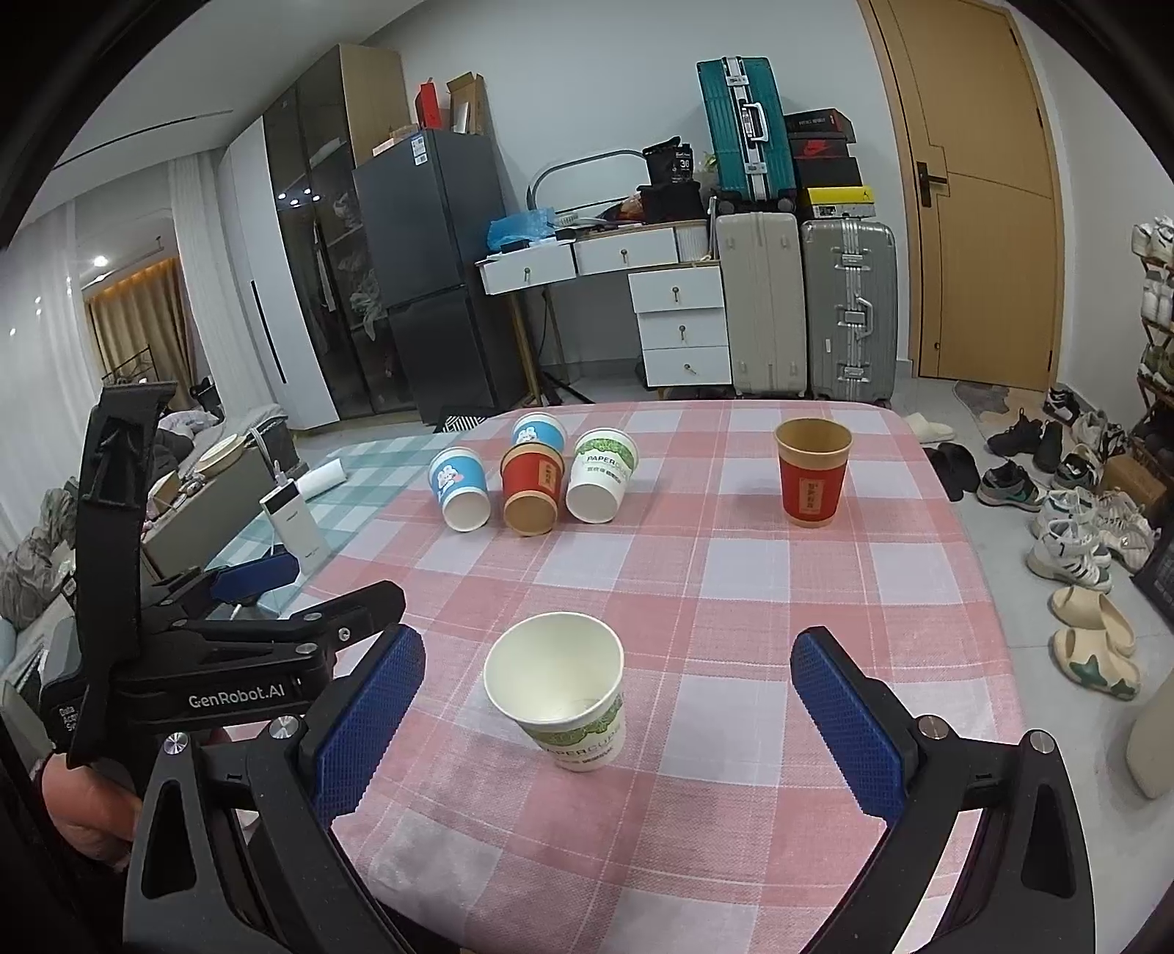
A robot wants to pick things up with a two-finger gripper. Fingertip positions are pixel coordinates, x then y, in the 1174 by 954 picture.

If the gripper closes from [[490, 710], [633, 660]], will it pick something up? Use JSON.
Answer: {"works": true}

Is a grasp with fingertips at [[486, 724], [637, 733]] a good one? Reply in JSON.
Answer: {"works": true}

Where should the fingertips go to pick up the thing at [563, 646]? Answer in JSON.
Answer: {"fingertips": [[490, 721], [635, 659]]}

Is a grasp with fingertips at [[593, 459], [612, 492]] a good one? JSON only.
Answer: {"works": false, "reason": "too_narrow"}

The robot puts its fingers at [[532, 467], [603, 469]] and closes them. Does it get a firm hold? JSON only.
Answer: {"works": false, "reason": "finger_hits_object"}

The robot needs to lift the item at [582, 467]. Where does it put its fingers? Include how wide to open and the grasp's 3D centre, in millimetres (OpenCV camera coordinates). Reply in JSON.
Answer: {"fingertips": [[566, 477], [639, 471]], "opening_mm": 79, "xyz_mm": [-4, -36, 474]}

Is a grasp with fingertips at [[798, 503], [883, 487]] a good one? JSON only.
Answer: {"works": false, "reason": "misses"}

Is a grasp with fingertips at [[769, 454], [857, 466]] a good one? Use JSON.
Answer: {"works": true}

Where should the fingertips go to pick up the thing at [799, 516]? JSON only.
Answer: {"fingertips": [[765, 458], [858, 465]]}

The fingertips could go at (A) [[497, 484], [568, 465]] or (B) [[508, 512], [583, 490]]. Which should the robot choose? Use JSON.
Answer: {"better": "A", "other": "blocked"}

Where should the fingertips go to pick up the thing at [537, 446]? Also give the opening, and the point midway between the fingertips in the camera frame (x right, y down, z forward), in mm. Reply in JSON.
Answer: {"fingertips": [[498, 488], [567, 471]], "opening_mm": 78, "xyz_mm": [-80, -31, 485]}

